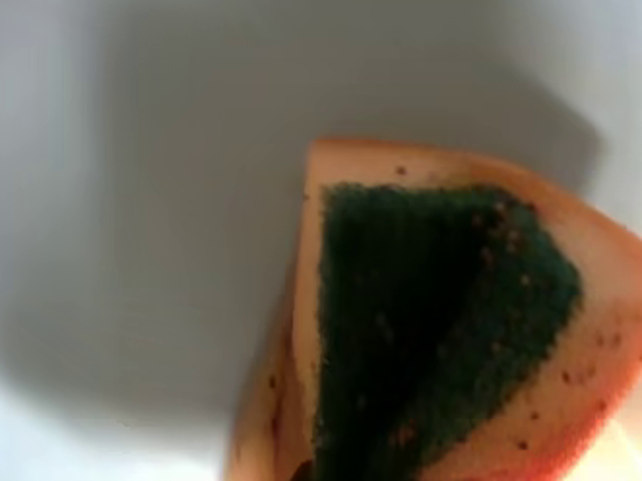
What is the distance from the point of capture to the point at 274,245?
0.336 feet

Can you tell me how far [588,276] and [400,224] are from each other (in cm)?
2.9

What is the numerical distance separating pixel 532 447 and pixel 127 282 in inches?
2.71

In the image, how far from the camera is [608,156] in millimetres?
96

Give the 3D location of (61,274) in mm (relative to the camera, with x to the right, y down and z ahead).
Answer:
(-43, 6, 105)

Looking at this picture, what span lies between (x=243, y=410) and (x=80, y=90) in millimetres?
57

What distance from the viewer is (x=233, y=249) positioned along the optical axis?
10.3 centimetres

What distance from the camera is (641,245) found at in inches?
3.84

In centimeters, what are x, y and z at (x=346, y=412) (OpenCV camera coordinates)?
(0.3, 2.2, 7.9)

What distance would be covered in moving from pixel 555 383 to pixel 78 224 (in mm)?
78

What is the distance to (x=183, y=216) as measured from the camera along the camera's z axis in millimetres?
102

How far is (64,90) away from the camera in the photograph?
9.8 centimetres

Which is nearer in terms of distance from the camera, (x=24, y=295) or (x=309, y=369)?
(x=309, y=369)

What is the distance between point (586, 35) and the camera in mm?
93

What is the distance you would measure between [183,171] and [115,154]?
1.1 centimetres

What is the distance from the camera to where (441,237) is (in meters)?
0.084

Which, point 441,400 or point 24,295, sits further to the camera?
point 24,295

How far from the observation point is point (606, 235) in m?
0.093

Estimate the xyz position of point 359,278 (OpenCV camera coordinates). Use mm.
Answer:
(5, 5, 82)

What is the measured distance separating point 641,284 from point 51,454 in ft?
0.333
